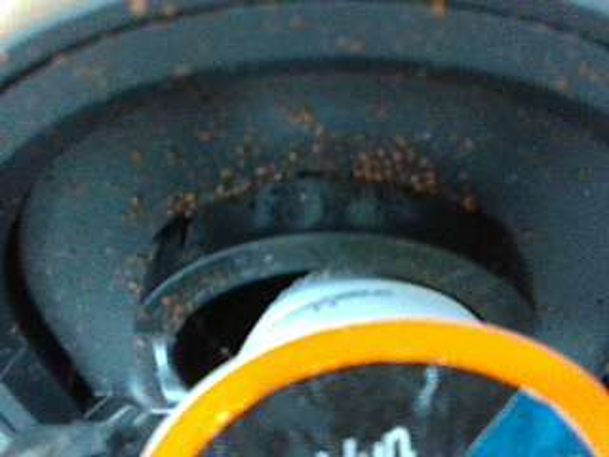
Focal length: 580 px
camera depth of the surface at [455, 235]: 7.0 centimetres
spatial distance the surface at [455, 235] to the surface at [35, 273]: 6.0 centimetres
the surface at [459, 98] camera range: 6.1 centimetres
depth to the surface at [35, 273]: 8.6 centimetres
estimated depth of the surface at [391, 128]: 6.5 centimetres
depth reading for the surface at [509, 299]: 7.3 centimetres
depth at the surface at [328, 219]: 6.7 centimetres
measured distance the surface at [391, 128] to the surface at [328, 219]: 1.2 centimetres
